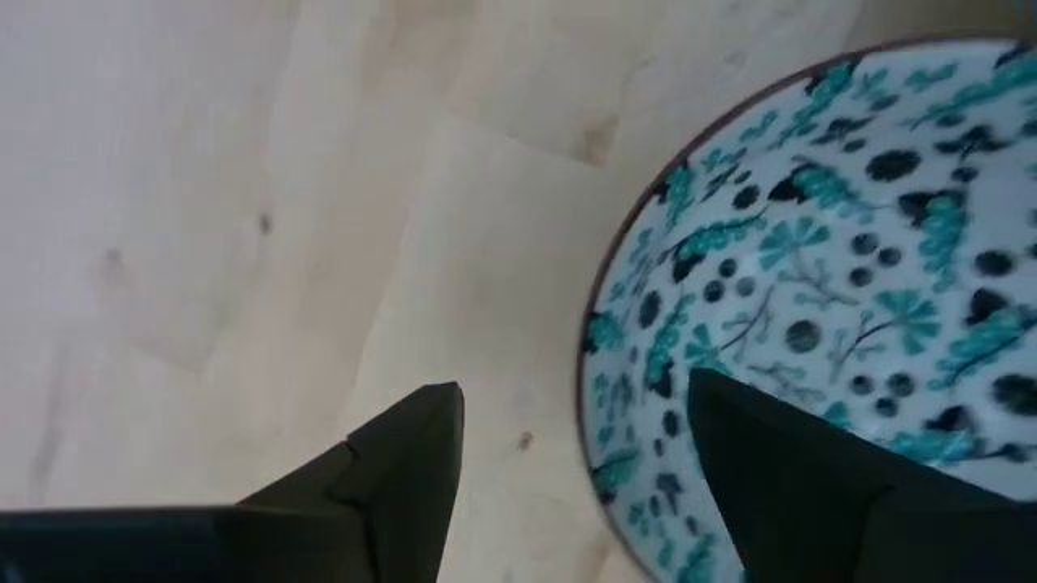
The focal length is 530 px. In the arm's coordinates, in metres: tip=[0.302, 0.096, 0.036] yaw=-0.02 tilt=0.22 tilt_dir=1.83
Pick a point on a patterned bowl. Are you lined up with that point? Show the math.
Patterned bowl: at (819, 269)
Spot straight below the gripper: (571, 388)
Offset right in the image: about 0.065 m
Offset up in the image: about 0.021 m
Image right, in the arm's axes = (cos(yaw), sin(yaw)) = (cos(-0.02), sin(-0.02)) = (1.000, -0.020)
Image up, in the arm's axes = (-sin(yaw), cos(yaw)) = (0.020, 1.000)
Move = offset right * image right + offset up * image up = 0.065 * (1.000, -0.020) + 0.021 * (0.020, 1.000) = (0.065, 0.020) m
New position = tip + move = (0.302, 0.096) + (0.065, 0.020) = (0.367, 0.116) m
Length of the move = sqrt(0.065^2 + 0.020^2) = 0.068 m
Lined up (within 0.02 m)? 0.068 >= 0.02, so no
